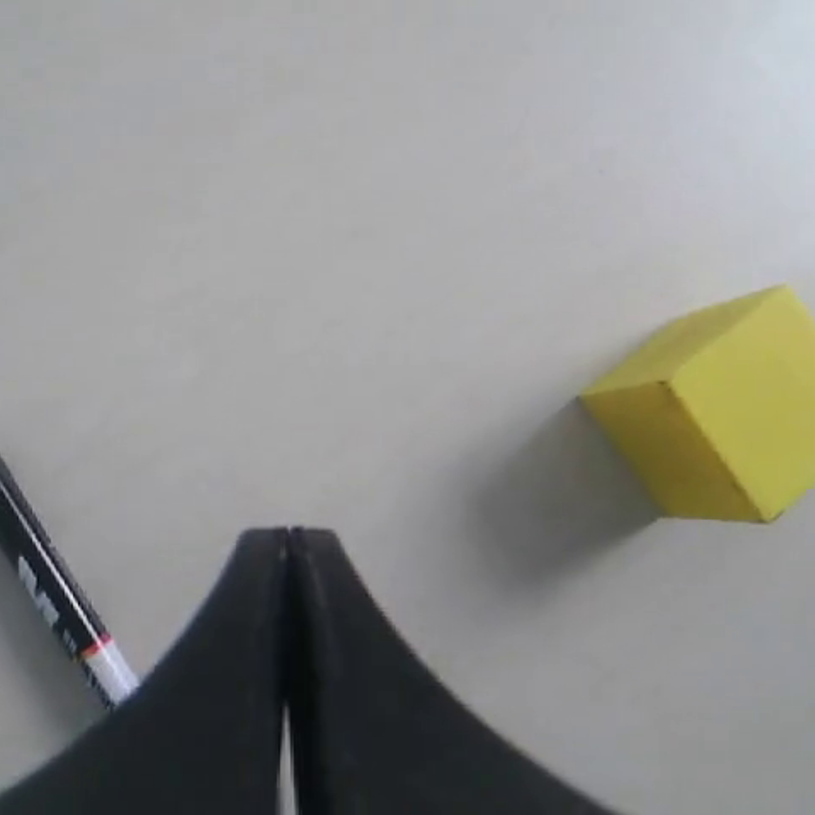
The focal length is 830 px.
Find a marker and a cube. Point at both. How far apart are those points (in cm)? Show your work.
Marker: at (44, 586), depth: about 28.5 cm
Cube: at (724, 410), depth: about 28.1 cm
Offset in the image plane: about 23.6 cm
Depth offset = 28.5 - 28.1 = 0.4 cm
Distance = sqrt(offset in the image plane^2 + depth offset^2) = sqrt(23.6^2 + 0.4^2) = 23.6 cm
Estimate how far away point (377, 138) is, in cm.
33.6
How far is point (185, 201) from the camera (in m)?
0.32
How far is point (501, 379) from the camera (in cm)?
33.4
